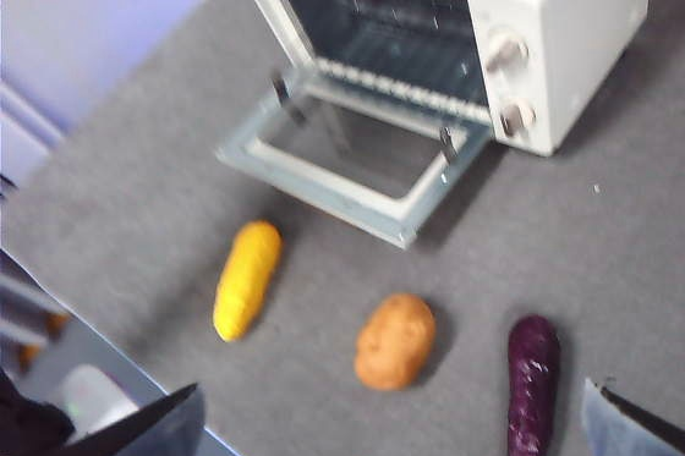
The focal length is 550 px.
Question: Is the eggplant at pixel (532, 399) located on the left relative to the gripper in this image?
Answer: no

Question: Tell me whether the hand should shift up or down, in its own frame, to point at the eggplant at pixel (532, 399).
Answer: down

